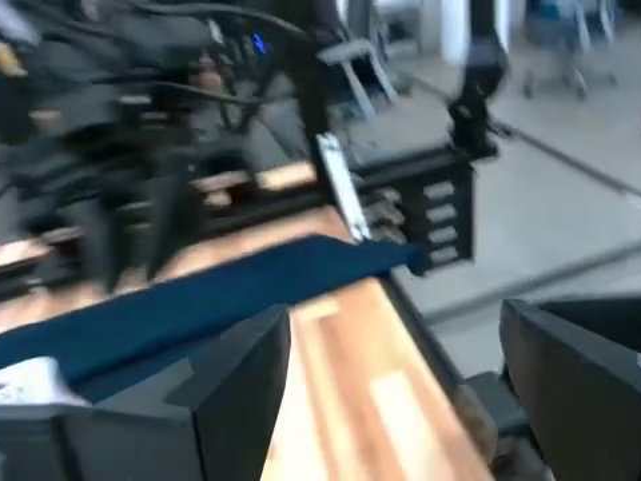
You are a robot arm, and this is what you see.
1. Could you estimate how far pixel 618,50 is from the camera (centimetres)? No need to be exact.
Close to 367 centimetres.
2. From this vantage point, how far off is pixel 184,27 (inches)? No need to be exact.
Depth: 14 inches.
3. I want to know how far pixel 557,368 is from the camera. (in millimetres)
Approximately 77 millimetres.
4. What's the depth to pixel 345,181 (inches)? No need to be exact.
23 inches from the camera.
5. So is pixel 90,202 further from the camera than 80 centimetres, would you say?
No
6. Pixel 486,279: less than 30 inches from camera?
No
